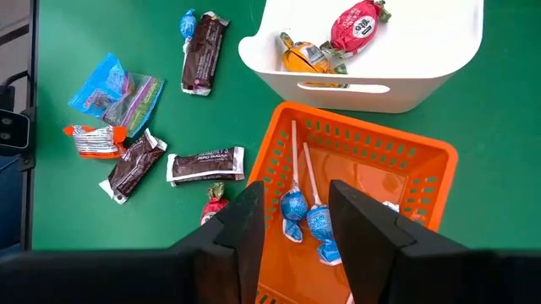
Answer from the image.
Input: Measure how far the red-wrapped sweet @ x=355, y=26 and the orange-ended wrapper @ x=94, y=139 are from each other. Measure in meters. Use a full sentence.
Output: Measured point to point, the red-wrapped sweet @ x=355, y=26 and the orange-ended wrapper @ x=94, y=139 are 0.269 meters apart.
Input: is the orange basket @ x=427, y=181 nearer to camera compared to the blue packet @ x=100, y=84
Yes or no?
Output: Yes.
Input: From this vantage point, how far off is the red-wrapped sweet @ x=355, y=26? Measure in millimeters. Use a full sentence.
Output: Seen from the camera, the red-wrapped sweet @ x=355, y=26 lies at a depth of 222 millimeters.
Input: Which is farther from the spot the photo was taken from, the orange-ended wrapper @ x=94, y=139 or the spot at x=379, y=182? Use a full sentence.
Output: Between the orange-ended wrapper @ x=94, y=139 and the spot at x=379, y=182, the object deeper in the scene is the orange-ended wrapper @ x=94, y=139.
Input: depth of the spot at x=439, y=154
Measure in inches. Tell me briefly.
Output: The spot at x=439, y=154 is at a depth of 6.3 inches.
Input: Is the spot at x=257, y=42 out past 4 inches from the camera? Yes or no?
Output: Yes.
